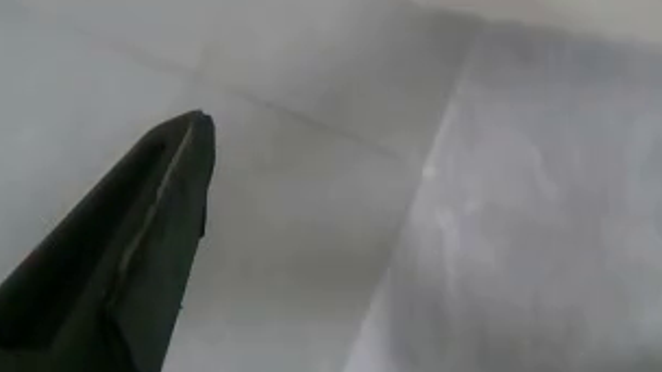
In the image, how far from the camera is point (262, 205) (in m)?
0.911

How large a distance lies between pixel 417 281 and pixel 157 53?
46.8 centimetres

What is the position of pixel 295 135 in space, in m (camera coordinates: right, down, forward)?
(-0.041, -0.063, 0.892)

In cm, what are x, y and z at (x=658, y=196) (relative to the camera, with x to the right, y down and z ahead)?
(35.4, 1.3, 73.1)

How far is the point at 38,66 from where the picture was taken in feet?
2.407

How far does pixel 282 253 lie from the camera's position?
947mm

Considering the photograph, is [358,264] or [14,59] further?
[358,264]

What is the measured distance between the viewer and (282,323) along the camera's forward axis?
98.4cm

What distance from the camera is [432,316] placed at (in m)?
0.969

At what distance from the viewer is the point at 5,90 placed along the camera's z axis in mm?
728

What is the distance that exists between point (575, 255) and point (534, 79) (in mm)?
242

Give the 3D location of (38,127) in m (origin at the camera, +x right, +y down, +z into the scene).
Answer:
(-0.287, -0.060, 0.754)

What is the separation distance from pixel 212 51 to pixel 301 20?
0.112 metres

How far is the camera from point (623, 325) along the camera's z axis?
74.2 centimetres

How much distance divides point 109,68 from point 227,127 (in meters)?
0.146

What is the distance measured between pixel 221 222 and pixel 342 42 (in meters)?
0.264

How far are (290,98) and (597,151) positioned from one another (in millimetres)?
369

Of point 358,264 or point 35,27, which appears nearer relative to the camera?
point 35,27

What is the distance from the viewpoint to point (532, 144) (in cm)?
87.9

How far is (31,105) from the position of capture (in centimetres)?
74.3
